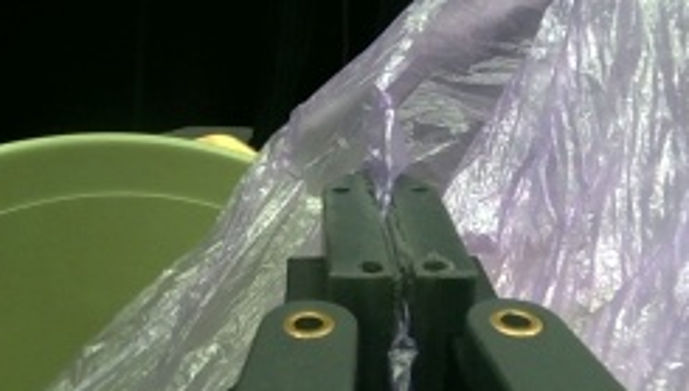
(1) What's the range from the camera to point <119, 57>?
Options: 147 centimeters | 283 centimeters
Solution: 147 centimeters
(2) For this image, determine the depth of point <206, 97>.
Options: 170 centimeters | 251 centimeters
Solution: 170 centimeters
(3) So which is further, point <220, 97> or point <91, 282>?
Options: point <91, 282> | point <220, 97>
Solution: point <220, 97>
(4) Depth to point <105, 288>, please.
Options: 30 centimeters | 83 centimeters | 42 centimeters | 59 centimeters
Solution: 30 centimeters
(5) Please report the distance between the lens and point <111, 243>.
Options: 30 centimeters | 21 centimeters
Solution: 30 centimeters
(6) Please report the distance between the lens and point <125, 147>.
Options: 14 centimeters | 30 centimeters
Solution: 30 centimeters
